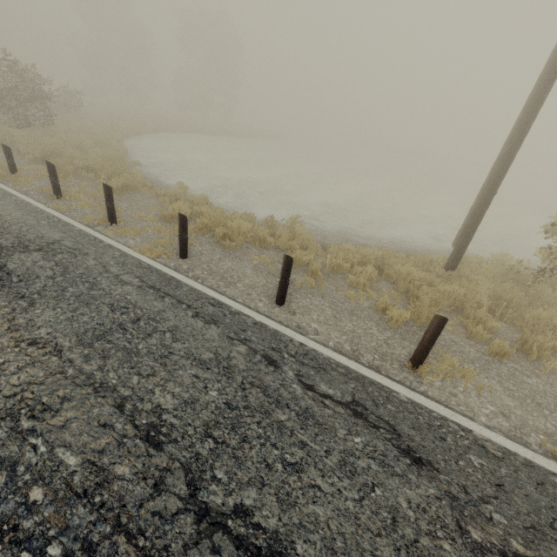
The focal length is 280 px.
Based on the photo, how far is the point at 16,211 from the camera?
6.68 m

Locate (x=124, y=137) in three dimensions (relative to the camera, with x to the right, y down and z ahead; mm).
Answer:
(-11804, -10807, 21281)

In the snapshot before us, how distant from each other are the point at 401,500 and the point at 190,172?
15.9m

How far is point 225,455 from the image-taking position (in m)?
2.66

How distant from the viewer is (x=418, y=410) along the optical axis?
3.54 metres

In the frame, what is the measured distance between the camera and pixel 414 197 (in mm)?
19766

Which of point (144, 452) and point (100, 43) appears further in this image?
point (100, 43)

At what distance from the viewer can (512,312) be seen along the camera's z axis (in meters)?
6.25

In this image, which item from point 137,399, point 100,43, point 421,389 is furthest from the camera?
point 100,43

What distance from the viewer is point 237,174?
1683 cm

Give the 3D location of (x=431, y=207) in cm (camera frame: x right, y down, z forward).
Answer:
(952, -442, 1736)

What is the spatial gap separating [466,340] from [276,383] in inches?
156

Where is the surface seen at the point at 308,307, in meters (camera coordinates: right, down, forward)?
(0.58, 0.57, 5.40)

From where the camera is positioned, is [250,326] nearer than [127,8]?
Yes

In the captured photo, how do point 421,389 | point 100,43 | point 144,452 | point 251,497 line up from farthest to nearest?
point 100,43 → point 421,389 → point 144,452 → point 251,497

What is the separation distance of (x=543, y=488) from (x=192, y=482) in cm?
358

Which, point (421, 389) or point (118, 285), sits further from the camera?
point (118, 285)

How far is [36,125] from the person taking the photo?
16156 mm

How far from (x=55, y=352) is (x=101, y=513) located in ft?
6.60

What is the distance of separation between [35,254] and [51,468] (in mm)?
4320
